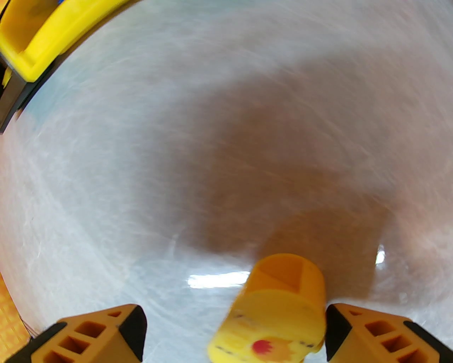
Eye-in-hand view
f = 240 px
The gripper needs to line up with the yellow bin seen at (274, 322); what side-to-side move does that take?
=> Close to 0.013 metres to the right.
